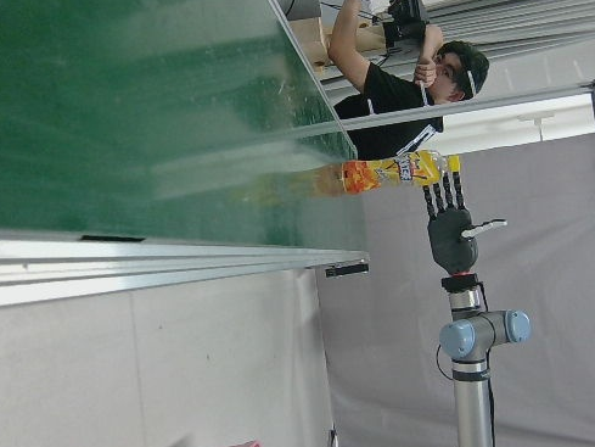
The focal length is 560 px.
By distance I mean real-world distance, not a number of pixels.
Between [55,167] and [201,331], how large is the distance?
658mm

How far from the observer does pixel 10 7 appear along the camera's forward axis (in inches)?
6.69

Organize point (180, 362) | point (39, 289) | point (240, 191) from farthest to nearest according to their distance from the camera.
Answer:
point (180, 362), point (240, 191), point (39, 289)

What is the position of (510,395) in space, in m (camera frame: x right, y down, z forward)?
(0.631, 0.509, 1.638)

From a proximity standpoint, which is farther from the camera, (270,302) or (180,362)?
(270,302)

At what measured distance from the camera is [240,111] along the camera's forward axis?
0.407m

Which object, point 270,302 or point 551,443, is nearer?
point 270,302

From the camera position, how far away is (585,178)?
1.633m

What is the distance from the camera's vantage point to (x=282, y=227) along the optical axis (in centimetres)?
51.1

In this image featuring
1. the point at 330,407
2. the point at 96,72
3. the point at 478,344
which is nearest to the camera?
the point at 96,72

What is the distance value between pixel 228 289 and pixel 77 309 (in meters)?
0.425

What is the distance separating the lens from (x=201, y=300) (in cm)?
82.9

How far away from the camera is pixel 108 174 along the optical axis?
0.212 meters

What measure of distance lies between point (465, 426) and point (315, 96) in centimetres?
80.2

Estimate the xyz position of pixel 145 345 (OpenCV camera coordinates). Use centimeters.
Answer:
(-17.3, 13.9, 65.1)

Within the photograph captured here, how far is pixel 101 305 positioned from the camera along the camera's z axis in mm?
575

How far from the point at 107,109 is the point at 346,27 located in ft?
6.429

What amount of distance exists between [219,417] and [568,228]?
1.248m

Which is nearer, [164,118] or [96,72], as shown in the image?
[96,72]

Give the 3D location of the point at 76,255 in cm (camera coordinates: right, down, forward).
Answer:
(-7.1, 1.0, 18.5)

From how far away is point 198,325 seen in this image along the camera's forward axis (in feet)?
2.648

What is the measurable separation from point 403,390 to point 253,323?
32.50 inches

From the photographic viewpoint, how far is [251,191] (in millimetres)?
411
